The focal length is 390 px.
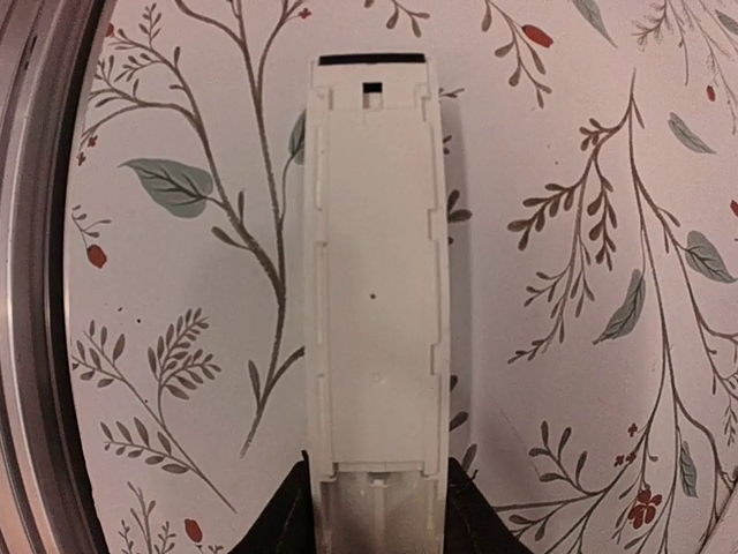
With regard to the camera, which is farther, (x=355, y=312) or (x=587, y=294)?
(x=587, y=294)

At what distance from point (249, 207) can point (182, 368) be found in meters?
0.047

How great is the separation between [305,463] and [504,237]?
0.078m

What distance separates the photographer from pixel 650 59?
10.7 cm

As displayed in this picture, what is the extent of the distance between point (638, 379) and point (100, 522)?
7.06 inches

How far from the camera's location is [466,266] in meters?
0.100

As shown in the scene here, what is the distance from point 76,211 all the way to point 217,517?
0.102 meters

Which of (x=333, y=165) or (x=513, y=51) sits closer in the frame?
(x=333, y=165)

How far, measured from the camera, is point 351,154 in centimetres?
7.8

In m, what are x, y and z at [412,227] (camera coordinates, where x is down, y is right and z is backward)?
(-0.009, 0.008, -0.076)

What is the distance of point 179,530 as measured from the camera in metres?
0.092

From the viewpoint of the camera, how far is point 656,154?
0.341ft

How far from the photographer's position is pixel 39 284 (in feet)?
0.327

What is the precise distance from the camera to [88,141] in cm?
10.0

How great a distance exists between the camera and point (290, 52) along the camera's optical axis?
0.103 meters

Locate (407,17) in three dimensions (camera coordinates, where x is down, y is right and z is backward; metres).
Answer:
(-0.080, 0.012, -0.105)
